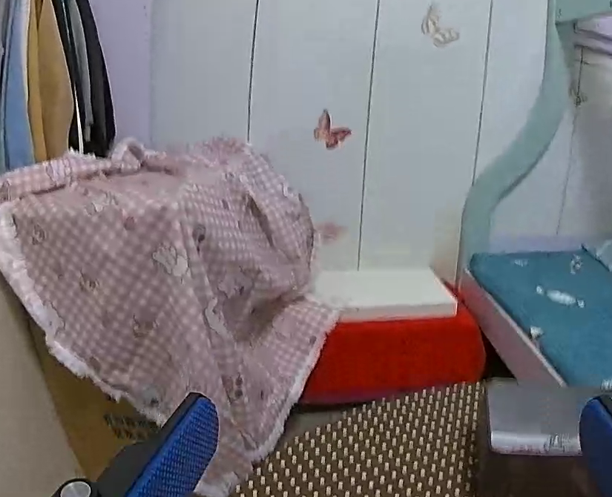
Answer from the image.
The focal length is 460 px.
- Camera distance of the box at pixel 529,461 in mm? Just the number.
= 288
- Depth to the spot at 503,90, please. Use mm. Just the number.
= 1443
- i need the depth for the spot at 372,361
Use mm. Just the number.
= 1361
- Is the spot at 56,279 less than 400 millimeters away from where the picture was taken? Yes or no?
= No
